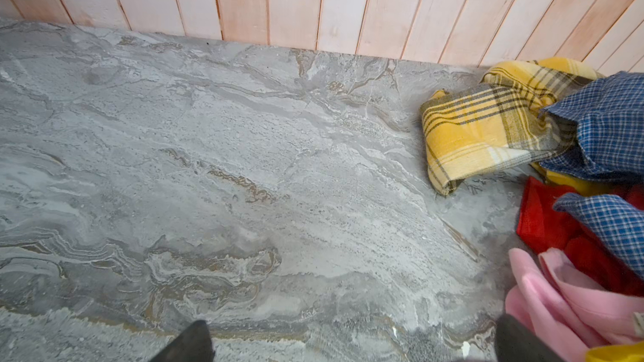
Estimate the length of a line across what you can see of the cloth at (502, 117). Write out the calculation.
Actual size ≈ 16.6 cm
Opposite edges: (426, 146), (577, 90)
Size in pixels = √((577 - 426)² + (146 - 90)²) = 161 px
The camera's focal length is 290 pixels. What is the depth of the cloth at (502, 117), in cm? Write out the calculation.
Distance from the camera = focal length × actual size / size in pixels = 290 × 16.6 / 161 = 29.9 cm
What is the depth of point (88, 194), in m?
0.246
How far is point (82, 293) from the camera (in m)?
0.208
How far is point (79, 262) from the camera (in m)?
0.218
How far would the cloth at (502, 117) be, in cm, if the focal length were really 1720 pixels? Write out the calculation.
Distance from the camera = focal length × actual size / size in pixels = 1720 × 16.6 / 161 = 177.3 cm
